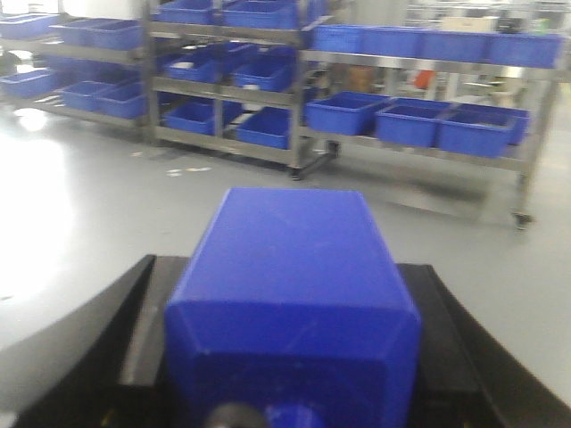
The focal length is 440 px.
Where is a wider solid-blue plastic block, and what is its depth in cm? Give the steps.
Pixel: (290, 307)
Edges: (167, 306), (416, 309)
Size in the image = √((416 − 167)² + (309 − 306)²) = 249 px
Real size ≈ 4.4 cm
Distance = focal length × real size / size in the image = 440 × 4.4 / 249 = 7.8 cm
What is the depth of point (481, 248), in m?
2.061
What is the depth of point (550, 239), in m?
2.077
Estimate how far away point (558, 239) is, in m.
2.072
